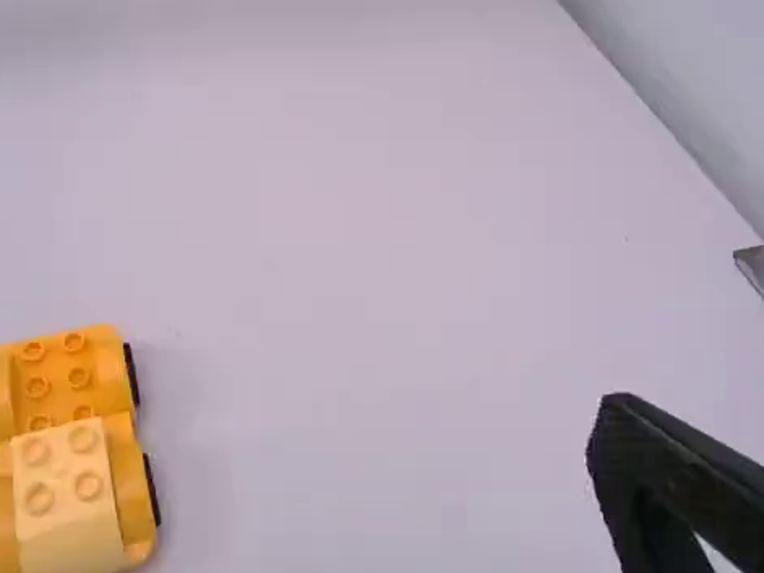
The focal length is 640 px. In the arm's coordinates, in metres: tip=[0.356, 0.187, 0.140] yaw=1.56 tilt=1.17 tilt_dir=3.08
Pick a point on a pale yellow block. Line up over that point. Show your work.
Pale yellow block: pixel (67, 521)
Going straight down, the gripper lands: below the image
Offset right in the image ≈ -0.057 m
Offset up in the image ≈ 0.019 m
Image right, in the arm's axes = (cos(yaw), sin(yaw)) = (cos(1.56), sin(1.56)) = (0.011, 1.000)
Image up, in the arm's axes = (-sin(yaw), cos(yaw)) = (-1.000, 0.011)
Move = offset right × image right + offset up × image up = -0.057 × (0.011, 1.000) + 0.019 × (-1.000, 0.011) = (-0.020, -0.057) m
Target = tip + move = (0.356, 0.187) + (-0.020, -0.057) = (0.336, 0.130) m
Length of the move = √((-0.020)² + (-0.057)²) = 0.060 m
Lined up to begin with (within 0.02 m)? 0.060 ≥ 0.02, so no
